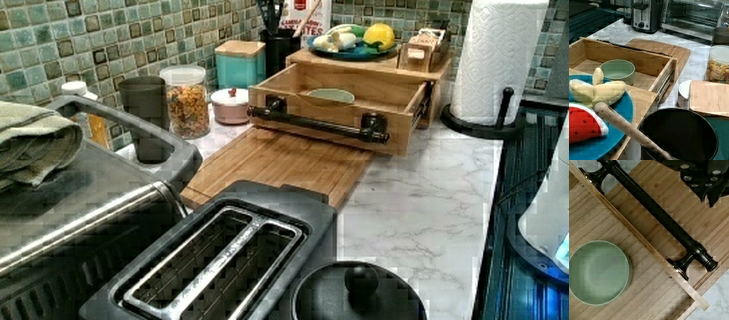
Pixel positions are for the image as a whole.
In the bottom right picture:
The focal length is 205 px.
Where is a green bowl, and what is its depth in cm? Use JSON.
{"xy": [598, 272], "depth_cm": 40.4}
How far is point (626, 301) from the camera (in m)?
0.401
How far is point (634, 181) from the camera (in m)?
0.381
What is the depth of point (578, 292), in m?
0.368
